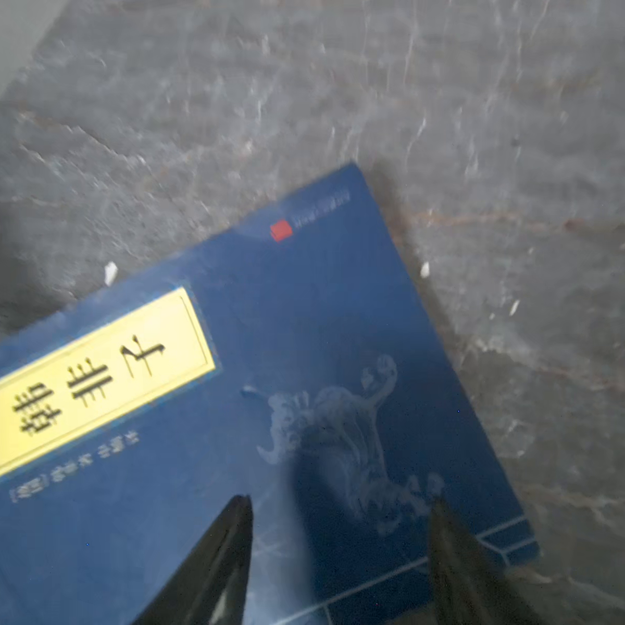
fingertip advance needed to reach the yellow label at (136, 359) (centimeters) ... 4.5
the outer navy book at (254, 372) side relative to gripper (left/right) ... left
approach-axis distance from the gripper tips to the outer navy book at (254, 372) (centimeters) ... 3.7
side shift to align with the yellow label at (136, 359) (centimeters) ... left by 7.6
